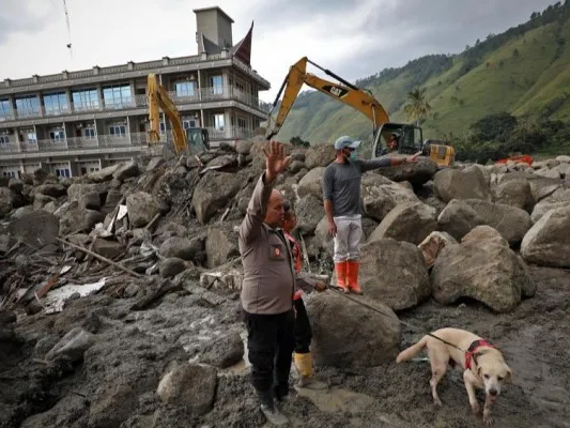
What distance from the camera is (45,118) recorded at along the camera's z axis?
1258 inches

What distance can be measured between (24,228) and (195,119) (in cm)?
1971

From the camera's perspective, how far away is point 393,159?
4.91m

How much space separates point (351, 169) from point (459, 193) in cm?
444

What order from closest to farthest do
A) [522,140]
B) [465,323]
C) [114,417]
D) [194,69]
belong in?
[114,417]
[465,323]
[194,69]
[522,140]

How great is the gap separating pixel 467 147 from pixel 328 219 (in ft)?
126

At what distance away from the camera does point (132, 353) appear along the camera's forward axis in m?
4.07

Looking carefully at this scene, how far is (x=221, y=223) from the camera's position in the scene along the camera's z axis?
887 cm

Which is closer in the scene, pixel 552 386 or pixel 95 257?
pixel 552 386

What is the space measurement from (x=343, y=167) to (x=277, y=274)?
2.35m

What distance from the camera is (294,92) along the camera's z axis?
11815mm

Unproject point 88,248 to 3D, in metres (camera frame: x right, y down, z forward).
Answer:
(-5.10, 0.90, 9.41)

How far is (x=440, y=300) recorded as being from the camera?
4732 mm

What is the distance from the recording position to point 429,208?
243 inches

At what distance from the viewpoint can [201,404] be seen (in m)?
2.99

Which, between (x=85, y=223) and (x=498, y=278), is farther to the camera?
(x=85, y=223)

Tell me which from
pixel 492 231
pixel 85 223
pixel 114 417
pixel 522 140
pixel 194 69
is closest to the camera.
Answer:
pixel 114 417

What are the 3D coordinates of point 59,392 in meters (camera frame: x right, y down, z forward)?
(-2.29, 1.81, 3.69)

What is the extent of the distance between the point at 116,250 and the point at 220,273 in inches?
162

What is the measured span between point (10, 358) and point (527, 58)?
9019 centimetres

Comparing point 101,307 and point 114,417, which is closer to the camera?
point 114,417

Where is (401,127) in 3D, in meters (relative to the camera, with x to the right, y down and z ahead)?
(4.00, -2.95, 11.98)

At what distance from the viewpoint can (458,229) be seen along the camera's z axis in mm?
6036
